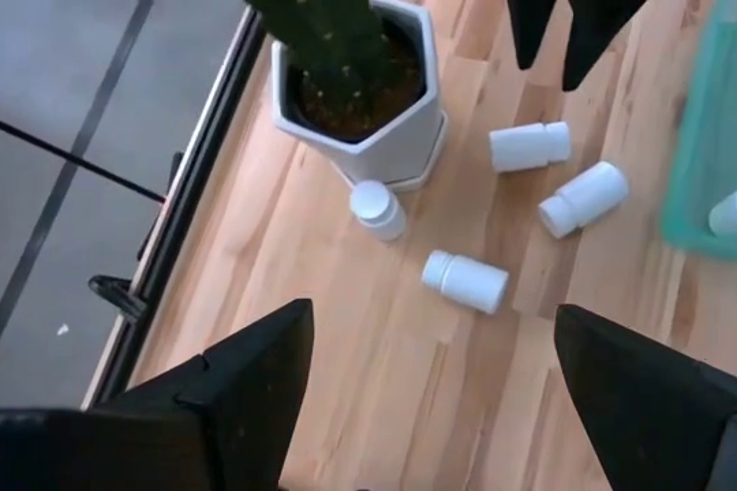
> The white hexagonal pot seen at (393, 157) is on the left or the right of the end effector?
Left
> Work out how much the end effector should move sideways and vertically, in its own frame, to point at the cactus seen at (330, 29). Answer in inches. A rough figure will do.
Left: 2 in, up: 4 in
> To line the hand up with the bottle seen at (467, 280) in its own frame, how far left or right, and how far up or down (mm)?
Right: 46 mm, down: 101 mm
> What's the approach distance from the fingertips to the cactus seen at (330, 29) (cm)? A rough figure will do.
20 cm
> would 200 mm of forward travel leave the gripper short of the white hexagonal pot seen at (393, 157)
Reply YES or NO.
YES
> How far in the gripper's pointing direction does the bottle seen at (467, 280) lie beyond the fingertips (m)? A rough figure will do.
0.26 m
